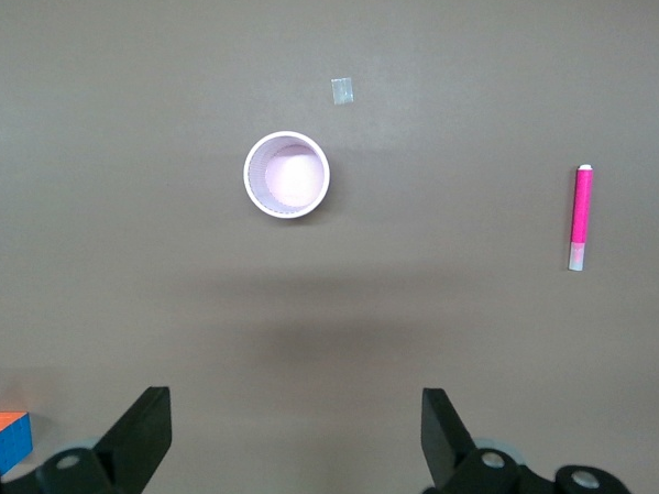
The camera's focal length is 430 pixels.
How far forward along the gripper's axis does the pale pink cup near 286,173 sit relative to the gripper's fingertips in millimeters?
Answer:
384 millimetres
